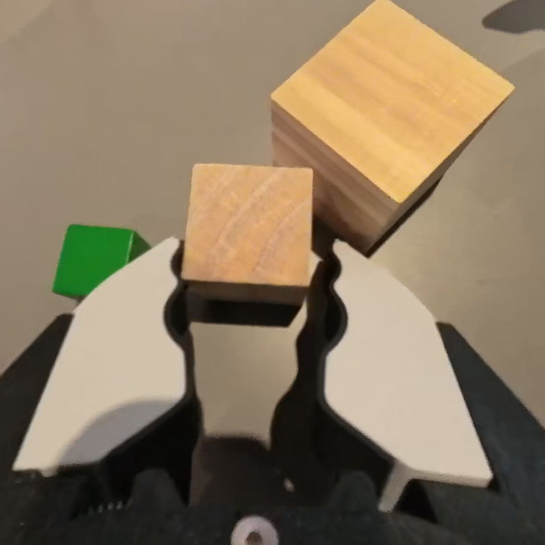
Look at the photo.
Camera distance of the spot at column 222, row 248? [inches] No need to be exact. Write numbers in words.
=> Five inches.
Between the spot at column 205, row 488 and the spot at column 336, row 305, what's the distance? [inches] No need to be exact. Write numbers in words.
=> Three inches.
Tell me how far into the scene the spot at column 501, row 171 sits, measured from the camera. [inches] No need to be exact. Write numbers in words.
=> Six inches.
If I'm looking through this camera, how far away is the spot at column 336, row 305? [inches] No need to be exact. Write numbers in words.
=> Four inches.
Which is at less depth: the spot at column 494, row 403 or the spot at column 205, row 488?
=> The spot at column 494, row 403.
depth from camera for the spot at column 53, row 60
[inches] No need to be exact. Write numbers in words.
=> Seven inches.
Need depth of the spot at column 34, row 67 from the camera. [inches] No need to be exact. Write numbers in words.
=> Seven inches.
